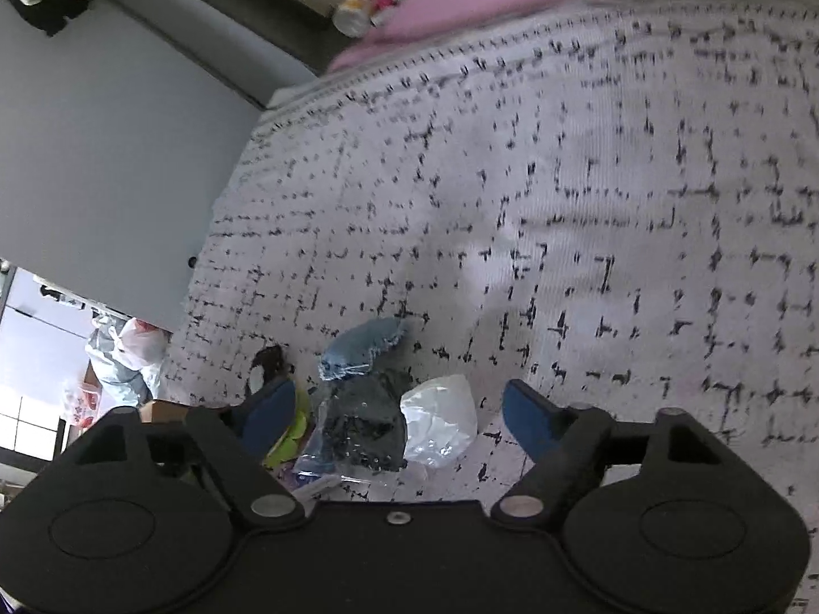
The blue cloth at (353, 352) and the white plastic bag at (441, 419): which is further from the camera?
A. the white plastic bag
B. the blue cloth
B
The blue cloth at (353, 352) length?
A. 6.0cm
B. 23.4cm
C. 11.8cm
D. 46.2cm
A
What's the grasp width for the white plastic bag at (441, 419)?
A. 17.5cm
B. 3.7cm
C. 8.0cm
B
